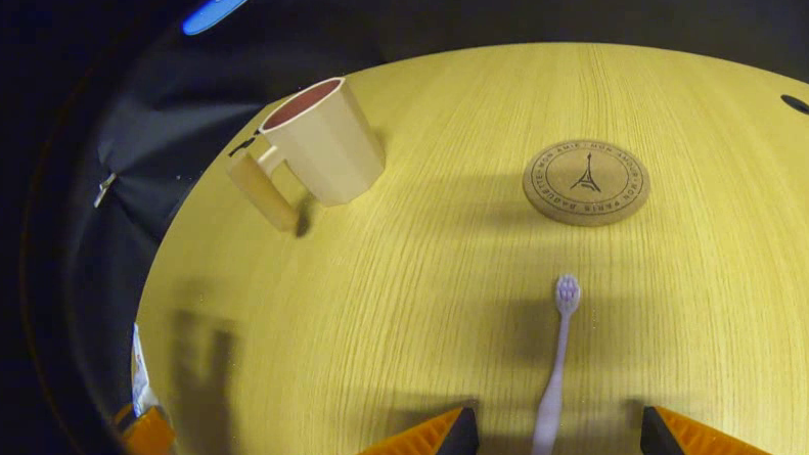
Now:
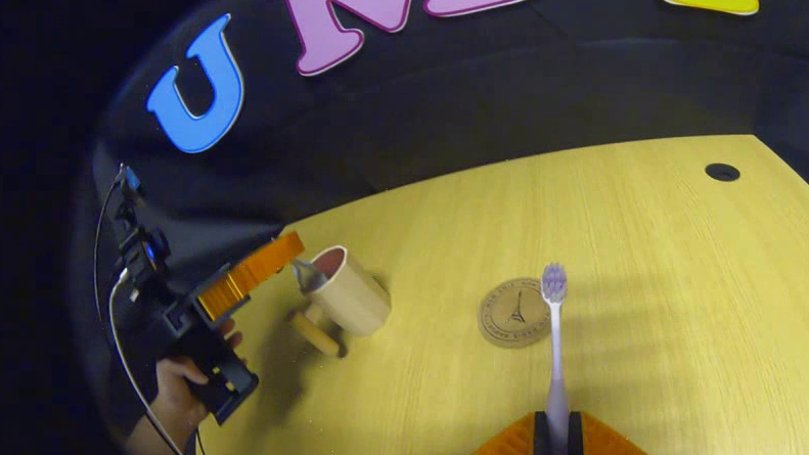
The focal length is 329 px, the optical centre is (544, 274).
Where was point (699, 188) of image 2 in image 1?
[779, 111]
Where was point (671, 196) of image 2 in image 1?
[752, 109]
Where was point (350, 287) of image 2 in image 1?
[336, 124]
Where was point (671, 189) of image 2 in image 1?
[752, 103]
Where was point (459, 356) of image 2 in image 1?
[491, 230]
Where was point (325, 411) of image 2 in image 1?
[263, 315]
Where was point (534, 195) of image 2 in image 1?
[594, 73]
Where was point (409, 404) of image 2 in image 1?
[396, 303]
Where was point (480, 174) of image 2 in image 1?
[521, 49]
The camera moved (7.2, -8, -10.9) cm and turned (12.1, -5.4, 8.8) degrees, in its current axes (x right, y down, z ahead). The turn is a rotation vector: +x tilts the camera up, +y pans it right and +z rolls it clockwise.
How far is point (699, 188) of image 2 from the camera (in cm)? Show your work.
Match in image 1: (779, 111)
Lens distortion: too large to triangulate
Depth: about 42.3 cm
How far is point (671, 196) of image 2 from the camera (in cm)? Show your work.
Match in image 1: (752, 109)
Lens distortion: too large to triangulate
Depth: about 42.3 cm
